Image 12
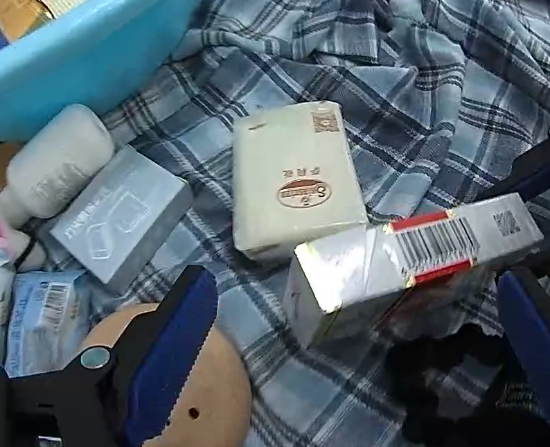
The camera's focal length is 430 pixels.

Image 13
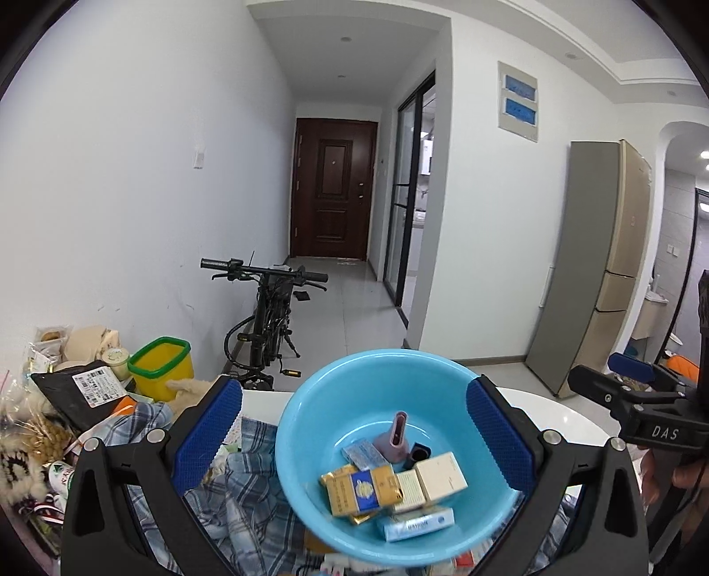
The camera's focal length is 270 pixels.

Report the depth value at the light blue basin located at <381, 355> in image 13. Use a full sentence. In camera coordinates, the light blue basin located at <381, 355> in image 13 has a depth of 15.8 inches.
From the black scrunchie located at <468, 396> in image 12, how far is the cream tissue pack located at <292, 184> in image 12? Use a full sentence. The cream tissue pack located at <292, 184> in image 12 lies at a distance from the black scrunchie located at <468, 396> in image 12 of about 4.8 inches.
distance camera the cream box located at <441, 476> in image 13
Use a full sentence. The cream box located at <441, 476> in image 13 has a depth from the camera of 11.3 inches.
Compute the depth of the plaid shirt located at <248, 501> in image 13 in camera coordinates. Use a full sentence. The z-distance from the camera to the plaid shirt located at <248, 501> in image 13 is 9.4 inches.
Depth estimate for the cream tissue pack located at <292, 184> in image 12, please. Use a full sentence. Relative to the camera, the cream tissue pack located at <292, 184> in image 12 sits at a depth of 7.4 inches.
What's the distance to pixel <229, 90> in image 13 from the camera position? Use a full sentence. The distance between the lens and pixel <229, 90> in image 13 is 42.9 inches.
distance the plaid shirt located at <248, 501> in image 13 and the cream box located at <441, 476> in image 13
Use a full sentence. Measured in 3D, the distance from the plaid shirt located at <248, 501> in image 13 to the cream box located at <441, 476> in image 13 is 9.6 inches.
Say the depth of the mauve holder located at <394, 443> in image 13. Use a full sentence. The camera is separated from the mauve holder located at <394, 443> in image 13 by 13.5 inches.
